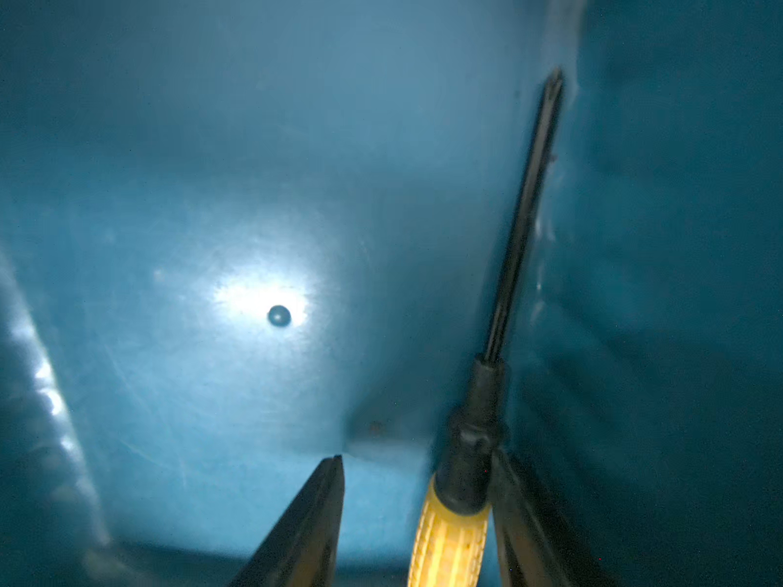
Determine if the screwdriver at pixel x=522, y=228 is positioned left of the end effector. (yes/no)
No

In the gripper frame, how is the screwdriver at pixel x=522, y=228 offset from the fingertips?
Right: 0.029 m, up: 0.062 m and forward: 0.024 m

